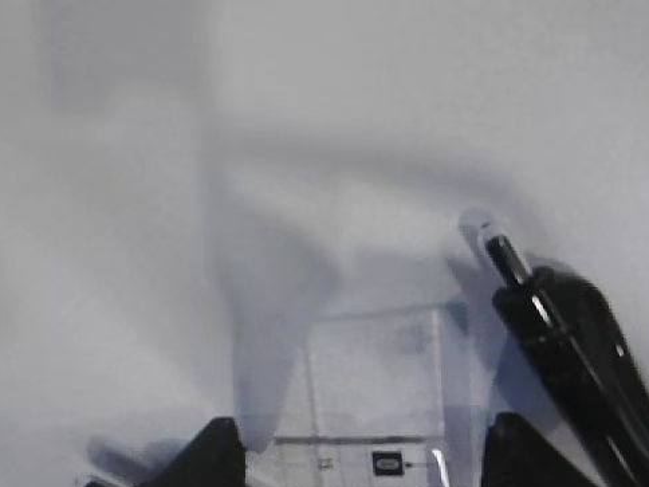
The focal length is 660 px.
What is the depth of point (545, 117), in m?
0.10
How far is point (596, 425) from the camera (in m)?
0.11
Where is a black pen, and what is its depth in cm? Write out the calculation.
Position in the image: (557, 314)
Edges: (566, 419), (639, 373)
Size in the image = sqrt((639 - 566)^2 + (419 - 373)^2) = 86 px
Actual size: about 1.4 cm
Distance = focal length * actual size / size in the image = 660 * 1.4 / 86 = 10.7 cm
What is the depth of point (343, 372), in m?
0.12
